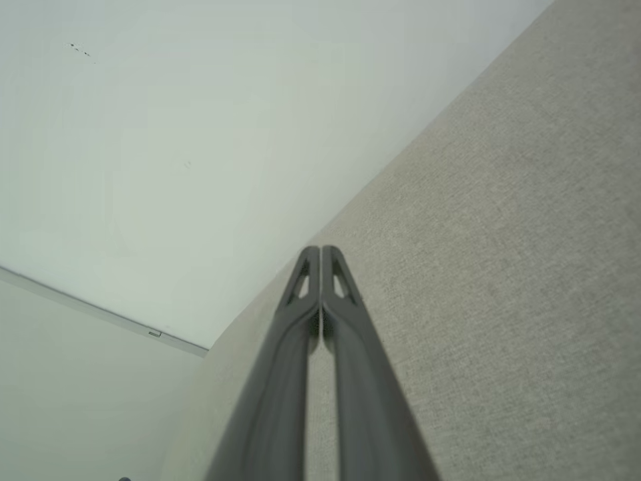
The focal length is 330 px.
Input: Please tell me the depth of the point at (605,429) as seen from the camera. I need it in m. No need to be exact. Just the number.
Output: 0.14
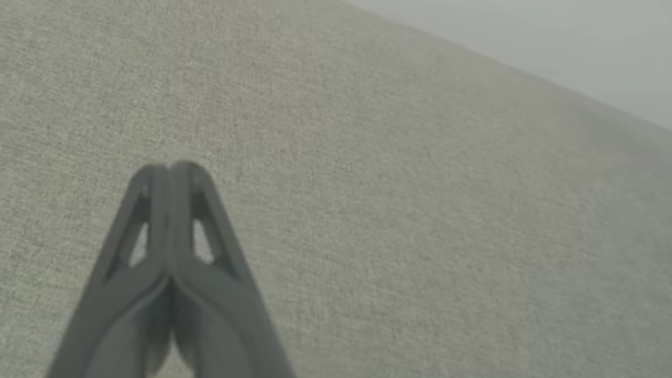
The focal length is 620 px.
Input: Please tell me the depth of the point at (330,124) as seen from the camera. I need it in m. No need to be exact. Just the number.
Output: 0.32
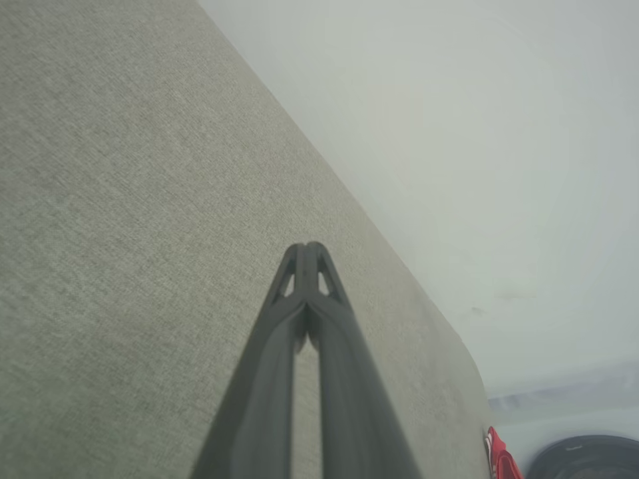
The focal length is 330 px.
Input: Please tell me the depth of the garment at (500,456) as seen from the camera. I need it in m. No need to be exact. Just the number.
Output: 0.49
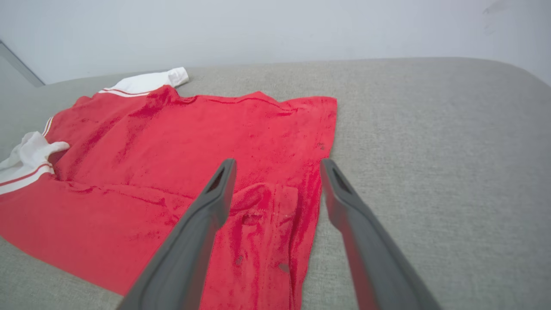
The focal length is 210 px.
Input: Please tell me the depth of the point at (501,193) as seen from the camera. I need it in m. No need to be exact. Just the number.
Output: 0.16
